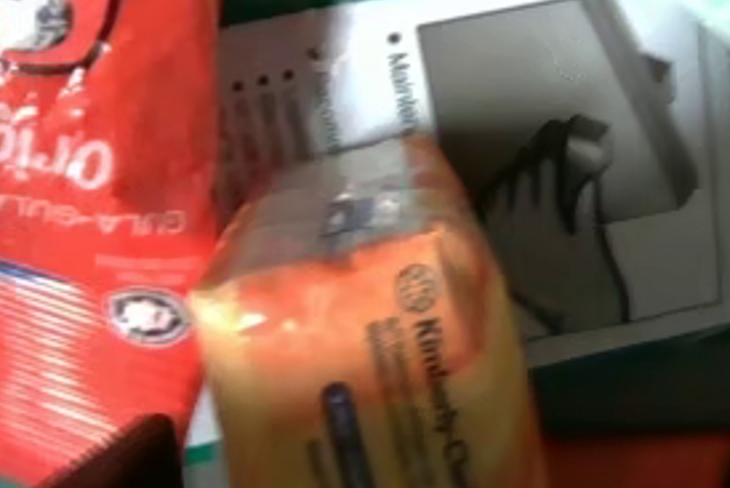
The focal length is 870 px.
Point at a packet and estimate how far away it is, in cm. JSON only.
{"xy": [350, 300], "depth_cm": 6.5}
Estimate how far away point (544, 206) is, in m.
0.12
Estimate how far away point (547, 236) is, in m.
0.12
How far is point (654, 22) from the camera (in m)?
0.11
